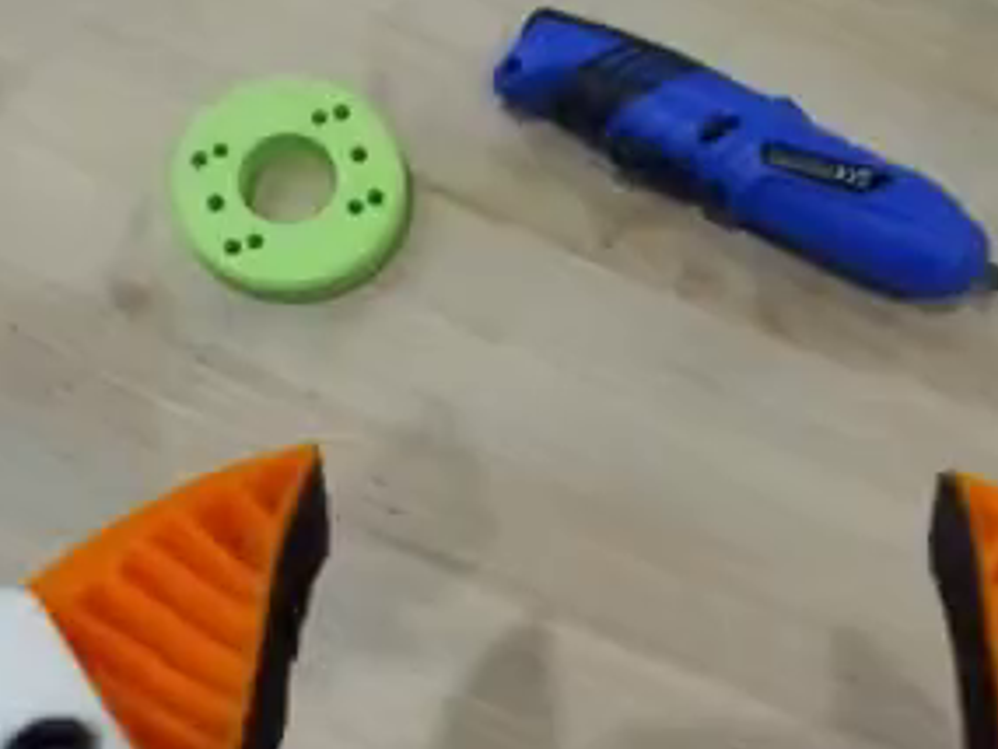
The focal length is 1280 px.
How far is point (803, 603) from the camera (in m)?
0.493
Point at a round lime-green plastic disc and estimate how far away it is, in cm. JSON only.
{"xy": [292, 183], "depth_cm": 50.8}
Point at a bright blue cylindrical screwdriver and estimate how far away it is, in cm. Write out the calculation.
Location: (747, 148)
Edge pixels: (729, 221), (786, 101)
Apparent size = √((786 - 729)² + (221 - 101)²) = 133 px
True size ≈ 5.1 cm
Depth = focal length · true size / apparent size = 1280 · 5.1 / 133 = 49.1 cm
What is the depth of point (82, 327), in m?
0.496
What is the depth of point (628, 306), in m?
0.515
